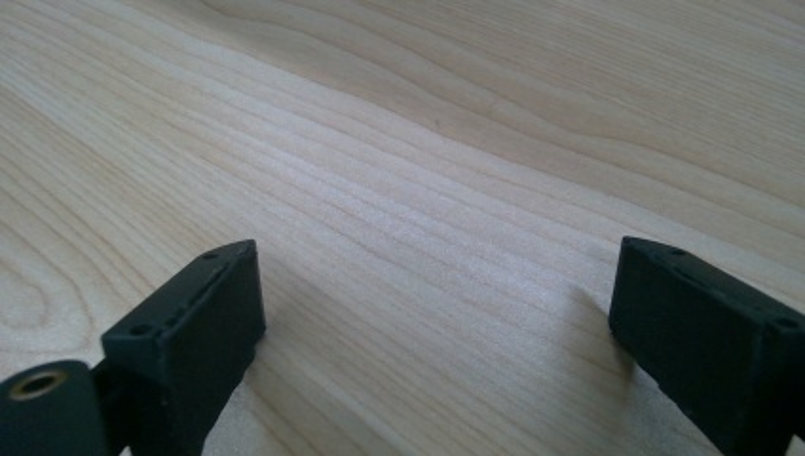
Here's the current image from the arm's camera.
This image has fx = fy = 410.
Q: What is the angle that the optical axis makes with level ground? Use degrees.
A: 62°
